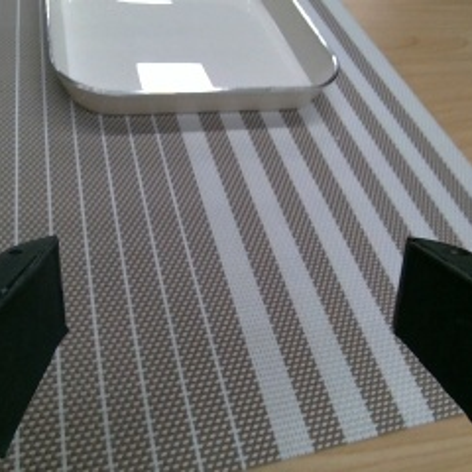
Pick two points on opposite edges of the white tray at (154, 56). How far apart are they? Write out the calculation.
Physical size ≈ 15.0 cm
Edges: (52, 57), (333, 57)
Size in pixels = 333 - 52 = 281 px
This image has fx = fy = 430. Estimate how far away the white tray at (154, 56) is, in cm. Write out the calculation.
Distance = focal length · physical size / size in pixels = 430 · 15.0 / 281 = 23.0 cm
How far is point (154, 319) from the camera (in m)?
0.150
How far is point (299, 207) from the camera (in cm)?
19.0
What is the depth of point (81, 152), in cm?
19.0
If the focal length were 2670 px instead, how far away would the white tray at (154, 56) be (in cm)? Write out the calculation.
Distance = focal length · physical size / size in pixels = 2670 · 15.0 / 281 = 142.5 cm
